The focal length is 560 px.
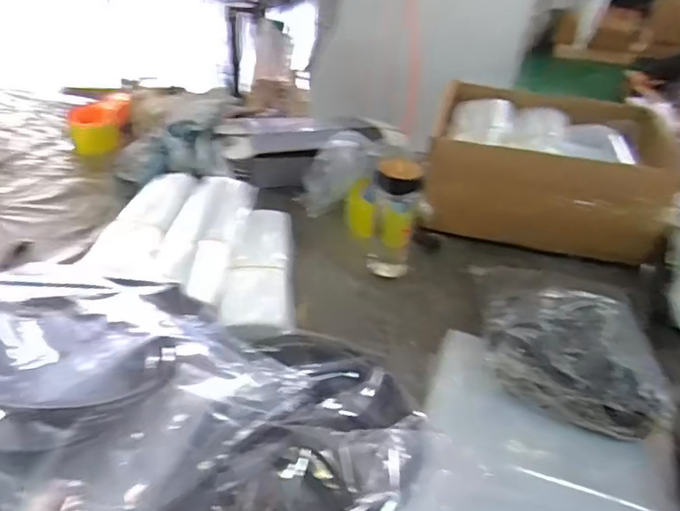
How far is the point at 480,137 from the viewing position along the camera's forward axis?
1.048 meters

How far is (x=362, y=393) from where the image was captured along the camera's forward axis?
0.649m

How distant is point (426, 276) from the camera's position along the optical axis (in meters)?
0.886

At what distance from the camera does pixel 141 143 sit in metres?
1.037

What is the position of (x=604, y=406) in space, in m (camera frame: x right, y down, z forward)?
(0.291, 0.166, 0.617)

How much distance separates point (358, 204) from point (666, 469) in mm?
579

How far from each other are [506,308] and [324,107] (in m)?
1.096

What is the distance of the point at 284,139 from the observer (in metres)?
1.004

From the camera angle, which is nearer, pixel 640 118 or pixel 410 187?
pixel 410 187

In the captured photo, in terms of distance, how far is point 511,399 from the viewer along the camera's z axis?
0.686m

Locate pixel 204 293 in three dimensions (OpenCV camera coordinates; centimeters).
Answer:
(-17.8, 5.0, 73.5)

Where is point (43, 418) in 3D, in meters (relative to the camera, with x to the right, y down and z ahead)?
(-0.248, 0.137, 0.468)

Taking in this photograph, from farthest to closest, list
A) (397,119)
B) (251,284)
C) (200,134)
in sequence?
1. (397,119)
2. (200,134)
3. (251,284)

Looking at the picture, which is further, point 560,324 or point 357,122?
point 357,122

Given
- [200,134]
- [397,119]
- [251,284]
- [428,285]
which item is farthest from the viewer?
[397,119]

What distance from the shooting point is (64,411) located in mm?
472

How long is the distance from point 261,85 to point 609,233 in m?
1.379

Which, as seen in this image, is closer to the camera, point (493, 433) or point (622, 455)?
point (622, 455)

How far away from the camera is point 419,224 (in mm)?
984

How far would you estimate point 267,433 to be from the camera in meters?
0.579

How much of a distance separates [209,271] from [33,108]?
881mm

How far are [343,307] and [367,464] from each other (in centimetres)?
43.8

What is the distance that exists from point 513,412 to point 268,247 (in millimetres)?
408
